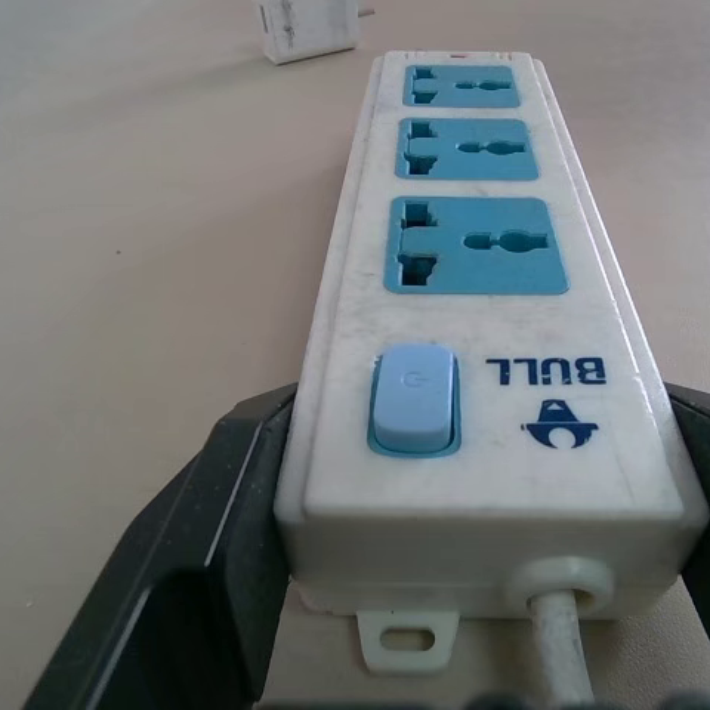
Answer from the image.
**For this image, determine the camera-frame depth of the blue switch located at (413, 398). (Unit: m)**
The depth is 0.079 metres.

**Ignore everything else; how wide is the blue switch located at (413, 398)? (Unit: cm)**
Roughly 1.2 centimetres.

